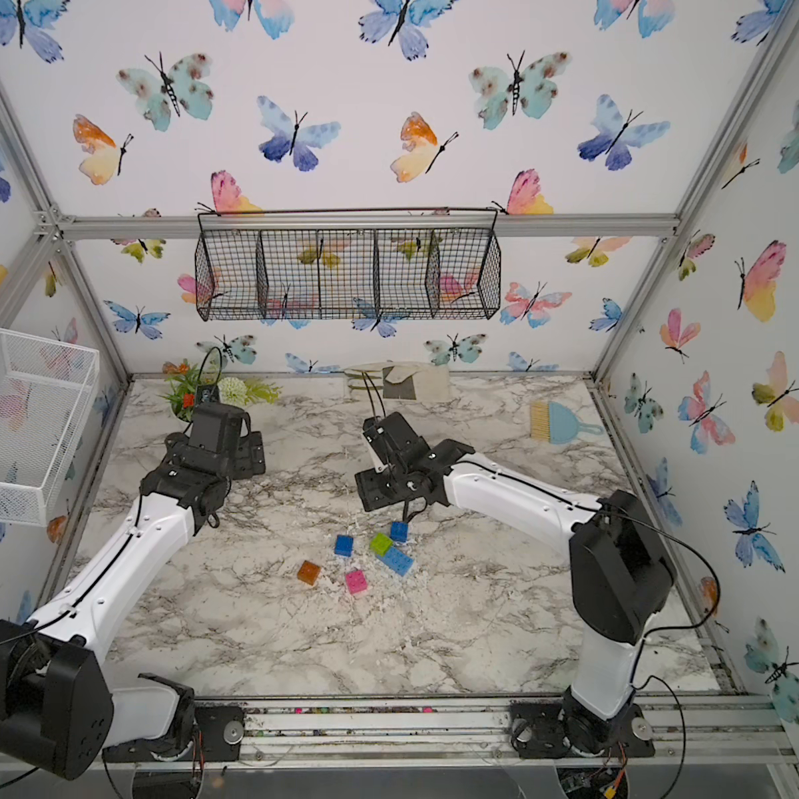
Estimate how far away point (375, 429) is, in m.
0.727
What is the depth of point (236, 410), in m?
0.651
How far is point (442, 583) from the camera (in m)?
0.907
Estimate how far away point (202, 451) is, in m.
0.626
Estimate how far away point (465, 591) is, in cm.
89.7
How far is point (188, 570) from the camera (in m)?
0.926
